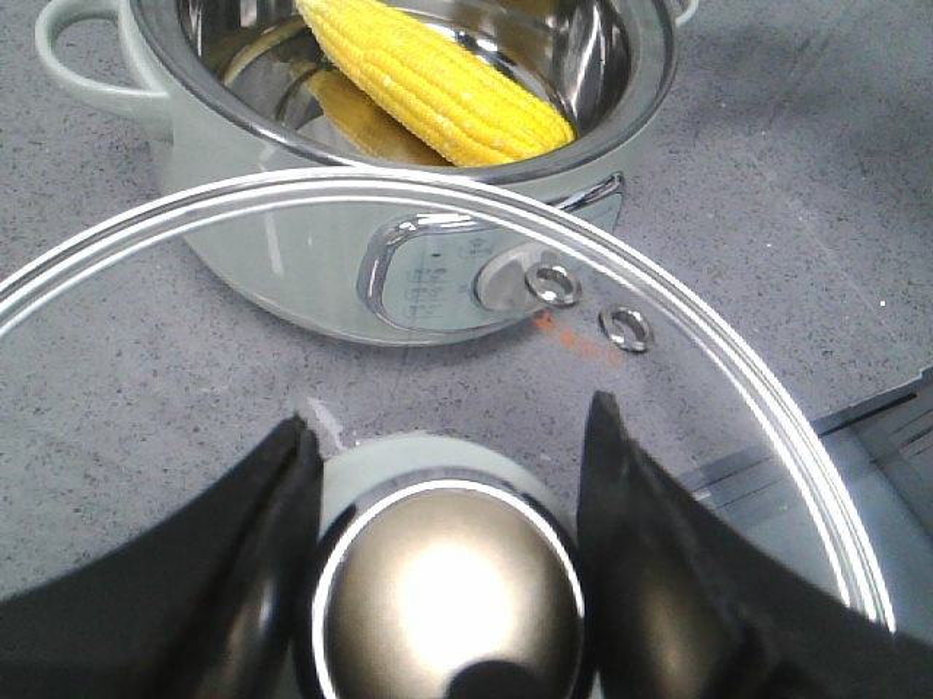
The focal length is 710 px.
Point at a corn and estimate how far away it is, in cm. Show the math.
Pixel: (477, 117)
Endpoints: (401, 122), (453, 42)
Apparent span = √((453 − 401)² + (122 − 42)²) = 95 px
Physical span ≈ 4.7 cm
Distance = focal length × physical span ÷ apparent span = 710 × 4.7 ÷ 95 = 35.1 cm
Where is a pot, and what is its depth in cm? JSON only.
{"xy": [215, 102], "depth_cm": 25.9}
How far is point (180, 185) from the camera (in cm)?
31.2
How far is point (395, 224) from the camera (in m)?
0.26
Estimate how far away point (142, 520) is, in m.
0.30
